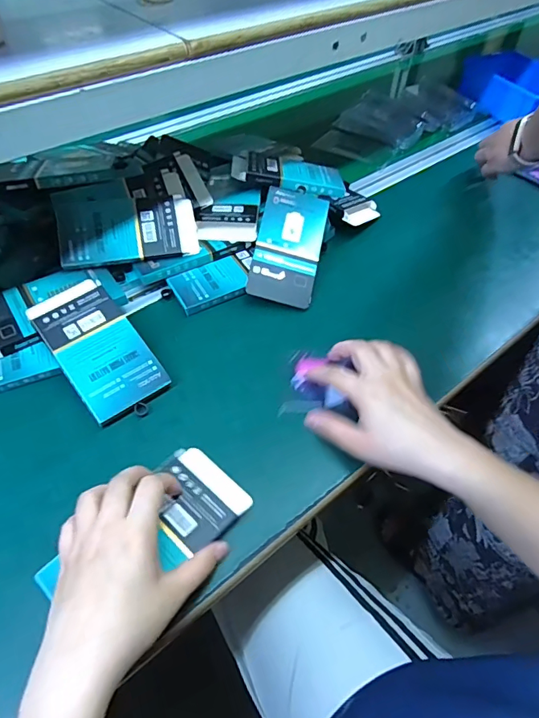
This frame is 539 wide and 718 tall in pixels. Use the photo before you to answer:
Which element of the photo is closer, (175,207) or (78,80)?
(78,80)

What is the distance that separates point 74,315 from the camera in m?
0.458

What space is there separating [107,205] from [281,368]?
283mm

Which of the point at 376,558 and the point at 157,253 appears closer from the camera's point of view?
the point at 157,253

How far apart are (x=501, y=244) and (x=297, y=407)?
41.1 centimetres

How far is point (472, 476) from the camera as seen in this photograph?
355 millimetres

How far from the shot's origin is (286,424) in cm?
43.0

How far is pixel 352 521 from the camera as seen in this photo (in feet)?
3.561

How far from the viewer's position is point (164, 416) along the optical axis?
43.1cm

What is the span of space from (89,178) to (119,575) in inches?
17.53

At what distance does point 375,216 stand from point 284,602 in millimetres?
494

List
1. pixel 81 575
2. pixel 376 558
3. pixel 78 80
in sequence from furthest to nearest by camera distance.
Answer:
1. pixel 376 558
2. pixel 78 80
3. pixel 81 575

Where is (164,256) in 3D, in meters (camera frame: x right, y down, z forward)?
(-0.122, -0.120, 0.524)

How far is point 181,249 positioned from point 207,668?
671 millimetres

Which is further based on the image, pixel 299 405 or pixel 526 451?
pixel 526 451

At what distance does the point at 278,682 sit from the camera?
0.446 meters

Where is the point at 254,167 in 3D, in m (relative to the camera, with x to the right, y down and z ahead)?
(-0.019, -0.256, 0.599)

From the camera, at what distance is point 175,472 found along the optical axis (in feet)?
1.266

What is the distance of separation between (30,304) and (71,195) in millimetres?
147

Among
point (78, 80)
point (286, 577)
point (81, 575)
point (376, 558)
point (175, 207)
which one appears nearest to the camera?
point (81, 575)

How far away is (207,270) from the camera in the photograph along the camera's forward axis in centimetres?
54.1

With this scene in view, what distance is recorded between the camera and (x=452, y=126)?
80.8 cm

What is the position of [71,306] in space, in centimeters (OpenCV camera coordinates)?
(-20.4, -5.4, 46.2)
